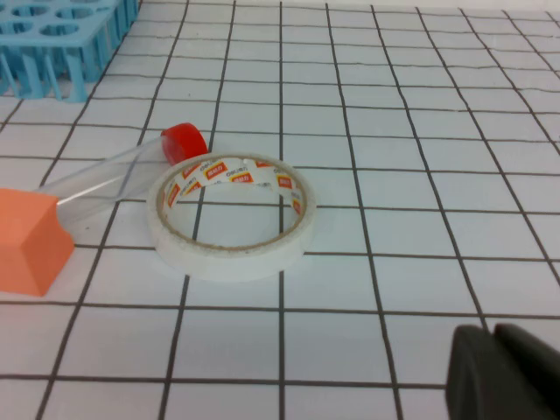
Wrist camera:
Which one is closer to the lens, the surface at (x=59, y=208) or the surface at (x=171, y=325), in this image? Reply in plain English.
The surface at (x=171, y=325) is nearer.
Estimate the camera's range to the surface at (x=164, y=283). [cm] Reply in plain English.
Estimated at 26.5cm.
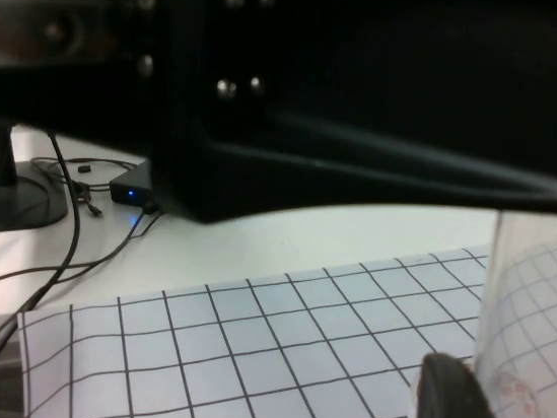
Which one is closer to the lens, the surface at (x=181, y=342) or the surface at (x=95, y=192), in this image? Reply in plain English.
The surface at (x=181, y=342) is nearer.
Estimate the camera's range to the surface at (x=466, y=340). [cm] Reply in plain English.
Estimated at 51.0cm.
